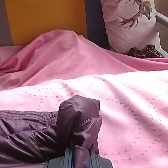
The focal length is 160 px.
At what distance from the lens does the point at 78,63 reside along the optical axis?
634mm

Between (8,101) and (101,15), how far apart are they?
2.140ft

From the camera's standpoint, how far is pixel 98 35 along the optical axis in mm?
804

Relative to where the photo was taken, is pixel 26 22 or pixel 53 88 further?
pixel 26 22

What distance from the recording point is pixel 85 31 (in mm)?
813

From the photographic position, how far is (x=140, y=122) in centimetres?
22.7

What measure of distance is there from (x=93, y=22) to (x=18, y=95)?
2.046ft

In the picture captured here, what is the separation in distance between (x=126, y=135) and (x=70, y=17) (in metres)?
0.692

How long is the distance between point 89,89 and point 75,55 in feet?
1.301

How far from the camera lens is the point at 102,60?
2.163 ft

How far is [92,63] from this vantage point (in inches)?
25.17

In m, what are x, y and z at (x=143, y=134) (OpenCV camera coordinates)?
(0.085, 0.069, 0.212)

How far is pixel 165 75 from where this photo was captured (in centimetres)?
31.6

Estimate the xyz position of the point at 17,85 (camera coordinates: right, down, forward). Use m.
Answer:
(-0.267, 0.002, 0.620)

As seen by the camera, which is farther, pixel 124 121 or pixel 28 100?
pixel 28 100

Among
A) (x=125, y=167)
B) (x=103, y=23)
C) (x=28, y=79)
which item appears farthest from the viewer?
(x=103, y=23)

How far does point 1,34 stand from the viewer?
28.05 inches

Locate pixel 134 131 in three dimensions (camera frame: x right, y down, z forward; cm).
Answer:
(7.2, 6.5, 21.6)

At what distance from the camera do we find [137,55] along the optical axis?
74.9 cm

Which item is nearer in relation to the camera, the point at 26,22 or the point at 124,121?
the point at 124,121

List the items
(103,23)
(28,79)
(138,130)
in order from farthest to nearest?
(103,23), (28,79), (138,130)

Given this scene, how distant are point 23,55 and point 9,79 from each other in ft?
0.405

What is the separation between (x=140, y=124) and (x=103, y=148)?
0.225 ft
